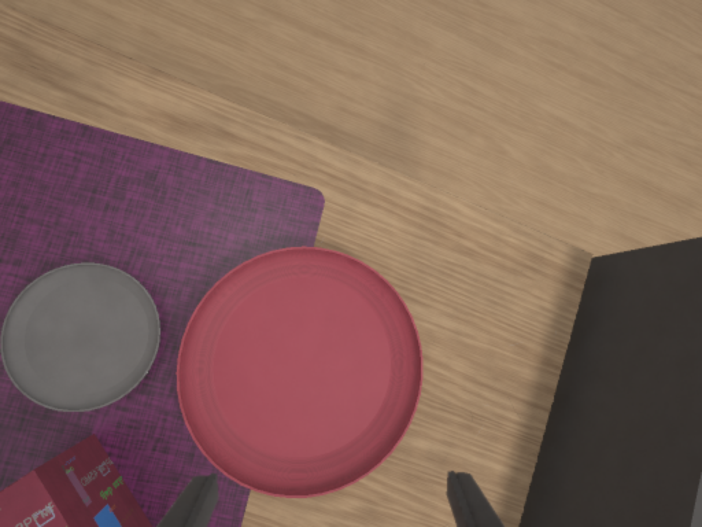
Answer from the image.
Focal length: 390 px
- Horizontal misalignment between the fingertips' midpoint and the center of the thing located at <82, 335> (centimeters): 21 cm
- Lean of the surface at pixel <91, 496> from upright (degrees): 0°
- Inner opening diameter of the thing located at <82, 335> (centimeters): 14 cm
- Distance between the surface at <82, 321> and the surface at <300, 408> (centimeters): 23 cm
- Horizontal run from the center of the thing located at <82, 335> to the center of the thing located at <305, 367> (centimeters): 21 cm
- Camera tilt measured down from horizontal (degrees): 79°
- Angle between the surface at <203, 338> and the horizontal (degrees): 26°
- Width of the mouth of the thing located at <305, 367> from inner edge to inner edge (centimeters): 24 cm
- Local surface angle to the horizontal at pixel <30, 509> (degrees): 0°
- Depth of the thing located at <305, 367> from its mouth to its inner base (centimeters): 2 cm
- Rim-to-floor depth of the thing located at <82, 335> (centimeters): 1 cm
